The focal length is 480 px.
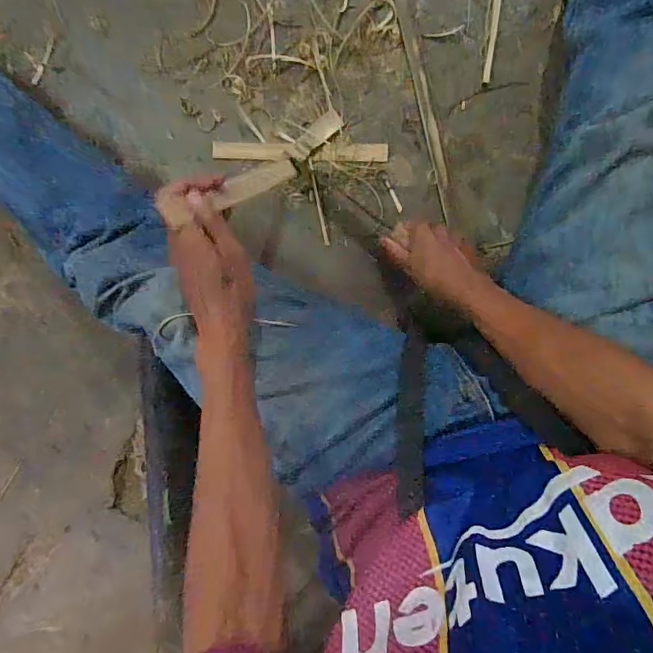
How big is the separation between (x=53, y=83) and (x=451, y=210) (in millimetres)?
572

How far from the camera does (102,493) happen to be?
0.784 m

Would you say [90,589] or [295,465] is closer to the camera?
[295,465]

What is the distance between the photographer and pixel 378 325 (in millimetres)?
493

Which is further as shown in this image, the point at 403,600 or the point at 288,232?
the point at 288,232

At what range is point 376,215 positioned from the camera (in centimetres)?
64.0

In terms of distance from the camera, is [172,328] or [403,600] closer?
[403,600]

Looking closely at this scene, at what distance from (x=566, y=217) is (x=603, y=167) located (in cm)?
5.7

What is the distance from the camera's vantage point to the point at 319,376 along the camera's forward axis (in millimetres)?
481

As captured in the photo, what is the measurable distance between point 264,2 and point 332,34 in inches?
4.04

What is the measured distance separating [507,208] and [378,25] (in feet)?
0.967

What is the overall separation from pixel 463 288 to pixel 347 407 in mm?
175

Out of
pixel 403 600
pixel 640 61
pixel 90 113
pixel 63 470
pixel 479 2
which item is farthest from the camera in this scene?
pixel 63 470

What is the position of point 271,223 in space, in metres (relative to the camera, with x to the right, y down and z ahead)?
(-0.071, -0.142, 0.657)

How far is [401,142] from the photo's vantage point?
61.9 cm

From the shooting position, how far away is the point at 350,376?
47.0cm

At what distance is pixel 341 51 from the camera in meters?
0.611

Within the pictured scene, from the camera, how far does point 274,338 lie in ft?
1.679

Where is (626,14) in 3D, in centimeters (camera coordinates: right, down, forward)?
(30.6, -31.7, 44.0)

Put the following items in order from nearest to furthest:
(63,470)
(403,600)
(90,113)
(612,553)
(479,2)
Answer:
(612,553) → (403,600) → (479,2) → (90,113) → (63,470)

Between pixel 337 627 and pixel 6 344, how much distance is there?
67.4 centimetres

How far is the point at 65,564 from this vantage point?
81.7 cm

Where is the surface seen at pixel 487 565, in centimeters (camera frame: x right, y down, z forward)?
(9.4, 13.6, 28.1)
